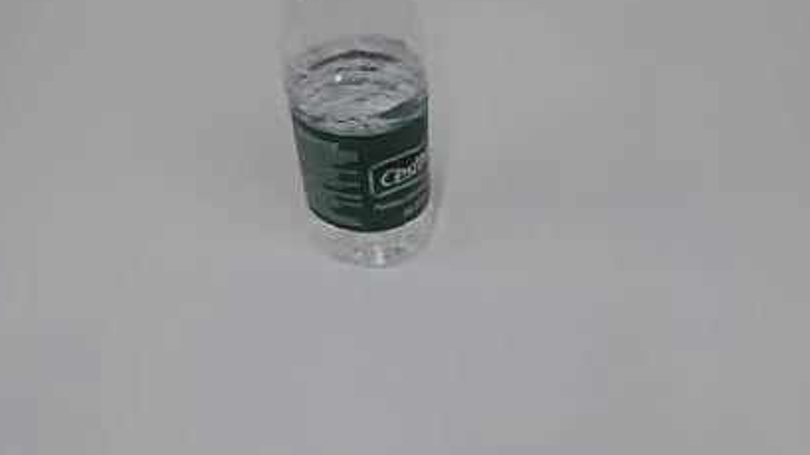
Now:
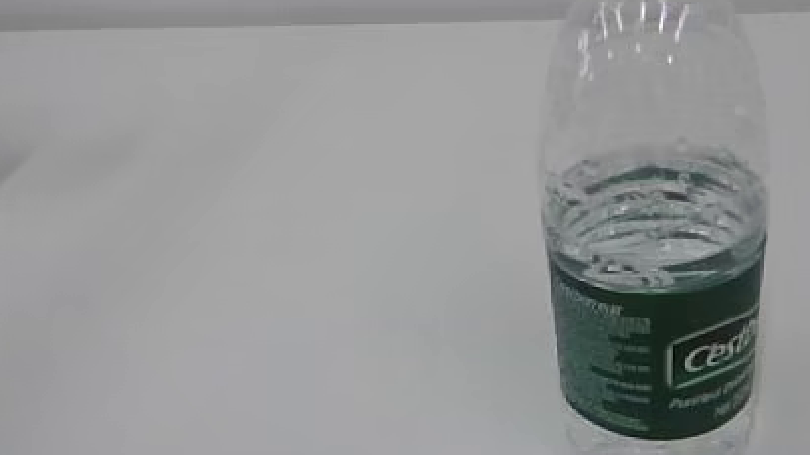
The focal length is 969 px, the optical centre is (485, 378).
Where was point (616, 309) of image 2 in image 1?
[335, 145]
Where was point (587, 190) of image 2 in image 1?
[312, 68]
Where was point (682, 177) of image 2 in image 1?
[374, 56]
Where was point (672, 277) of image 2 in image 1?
[370, 124]
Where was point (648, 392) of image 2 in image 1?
[360, 200]
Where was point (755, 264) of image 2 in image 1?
[421, 114]
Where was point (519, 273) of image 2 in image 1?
[268, 115]
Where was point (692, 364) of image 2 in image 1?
[385, 181]
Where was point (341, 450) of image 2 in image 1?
[144, 249]
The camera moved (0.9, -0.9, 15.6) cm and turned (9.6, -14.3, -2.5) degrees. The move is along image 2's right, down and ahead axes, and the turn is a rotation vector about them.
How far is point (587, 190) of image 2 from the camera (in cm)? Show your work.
Match in image 1: (312, 68)
Lens distortion: small
Without the rotation = (312, 68) rotated by (-9.6, 14.3, 2.5) degrees = (568, 241)
Disparity in y = 241 - 190 = 51 px
Pixels from centre = 241 - 378 = -137 px
Depth = (focal length * move down - pixels from centre * move ahead) / disparity = (969 * (-0.9) - (-137) * 15.6) / 51 = (-872.1 - (-2137.2)) / 51 = 1265.1 / 51 = 24.8 cm
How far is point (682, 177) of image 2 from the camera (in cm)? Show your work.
Match in image 1: (374, 56)
Lens distortion: small
Without the rotation = (374, 56) rotated by (-9.6, 14.3, 2.5) degrees = (627, 229)
Disparity in x = 627 - 682 = -55 px
Pixels from centre = 627 - 485 = 142 px
Depth = (focal length * move right - pixels from centre * move ahead) / disparity = (969 * 0.9 - 142 * 15.6) / (-55) = (872.1 - 2215.2) / (-55) = -1343.1 / (-55) = 24.4 cm
